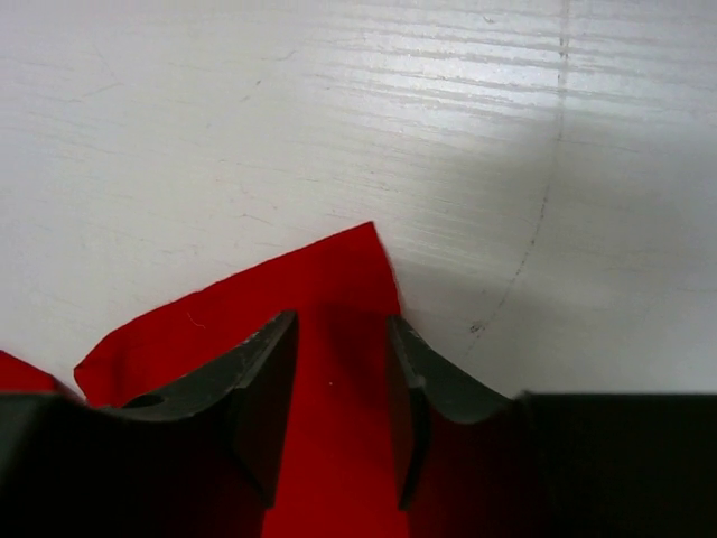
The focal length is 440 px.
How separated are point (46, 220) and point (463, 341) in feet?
0.649

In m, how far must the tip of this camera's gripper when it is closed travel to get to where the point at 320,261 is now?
0.025

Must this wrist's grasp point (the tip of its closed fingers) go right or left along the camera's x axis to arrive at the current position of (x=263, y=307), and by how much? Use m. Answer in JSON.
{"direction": "left", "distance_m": 0.031}

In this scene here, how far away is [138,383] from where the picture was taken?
0.680 feet

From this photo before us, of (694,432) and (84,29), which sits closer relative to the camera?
(694,432)

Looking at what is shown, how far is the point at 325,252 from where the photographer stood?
158mm

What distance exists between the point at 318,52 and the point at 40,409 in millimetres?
134

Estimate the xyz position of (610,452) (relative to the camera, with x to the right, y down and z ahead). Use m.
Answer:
(0.019, 0.013, 0.033)

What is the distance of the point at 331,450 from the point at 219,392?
0.113m

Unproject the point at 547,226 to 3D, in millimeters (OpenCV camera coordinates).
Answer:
(56, -15, 130)

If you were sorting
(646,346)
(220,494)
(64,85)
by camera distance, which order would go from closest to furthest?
(220,494) → (646,346) → (64,85)

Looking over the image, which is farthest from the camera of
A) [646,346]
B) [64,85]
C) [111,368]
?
[111,368]

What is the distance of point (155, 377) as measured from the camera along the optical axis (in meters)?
0.202

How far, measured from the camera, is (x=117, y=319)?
20.7 centimetres

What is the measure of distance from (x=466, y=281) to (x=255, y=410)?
3.18 inches

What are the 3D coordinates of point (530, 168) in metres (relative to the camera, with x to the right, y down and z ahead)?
(0.050, -0.031, 0.127)

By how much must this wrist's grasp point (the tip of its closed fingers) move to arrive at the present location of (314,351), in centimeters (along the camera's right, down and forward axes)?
(-1.1, 1.3, 2.1)

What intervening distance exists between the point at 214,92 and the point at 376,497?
0.552 feet

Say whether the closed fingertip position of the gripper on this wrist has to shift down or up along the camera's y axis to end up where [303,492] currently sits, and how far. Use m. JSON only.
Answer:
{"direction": "down", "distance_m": 0.079}

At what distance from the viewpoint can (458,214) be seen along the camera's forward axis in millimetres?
138

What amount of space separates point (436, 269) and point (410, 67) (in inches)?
2.48

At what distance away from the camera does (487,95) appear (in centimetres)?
12.6

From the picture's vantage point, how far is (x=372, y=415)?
169mm

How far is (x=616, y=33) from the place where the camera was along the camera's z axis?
0.112 metres

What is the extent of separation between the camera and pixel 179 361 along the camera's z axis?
0.195m
